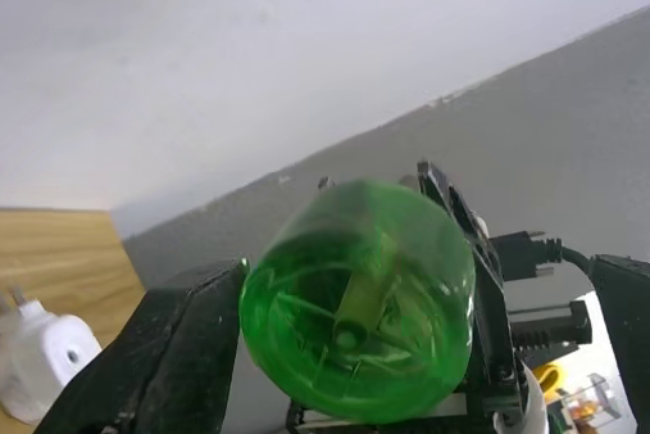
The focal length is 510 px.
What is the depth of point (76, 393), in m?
0.06
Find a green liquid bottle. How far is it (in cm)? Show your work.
Position in the image: (357, 307)
Opposite edges: (277, 238), (465, 373)
Size in the image = sqrt((465 - 277)^2 + (373 - 238)^2) = 231 px
Actual size: about 4.3 cm
Distance = focal length * actual size / size in the image = 510 * 4.3 / 231 = 9.5 cm
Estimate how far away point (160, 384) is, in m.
0.06
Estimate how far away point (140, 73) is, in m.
0.28
